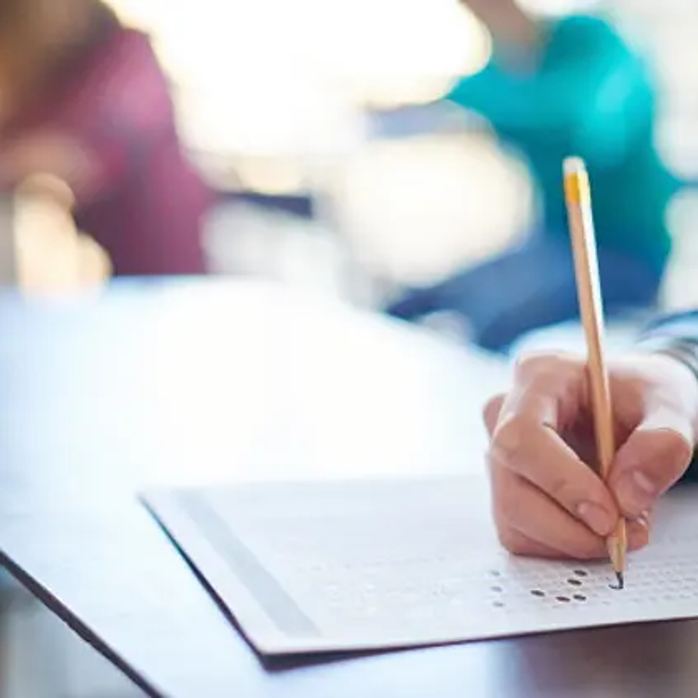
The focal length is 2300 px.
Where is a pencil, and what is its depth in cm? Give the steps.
Pixel: (594, 334)
Edges: (574, 158), (620, 586)
Size in the image = √((620 − 574)² + (586 − 158)²) = 430 px
True size ≈ 17.5 cm
Depth = focal length × true size / size in the image = 2300 × 17.5 / 430 = 93.6 cm
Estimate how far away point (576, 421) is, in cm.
98.4
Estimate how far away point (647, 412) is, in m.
0.98
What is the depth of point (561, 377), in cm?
97.8
